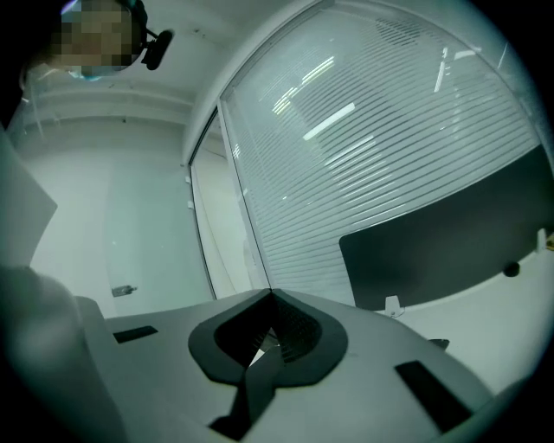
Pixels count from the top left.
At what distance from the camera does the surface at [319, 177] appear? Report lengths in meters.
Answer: approximately 0.421 meters
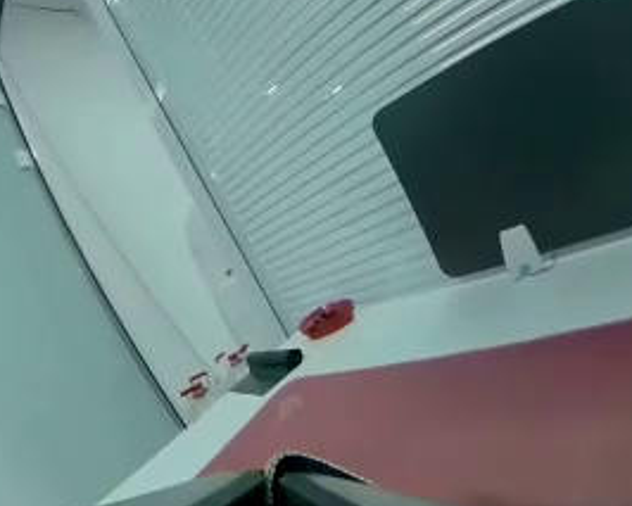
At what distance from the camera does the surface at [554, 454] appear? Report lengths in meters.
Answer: approximately 0.167 meters
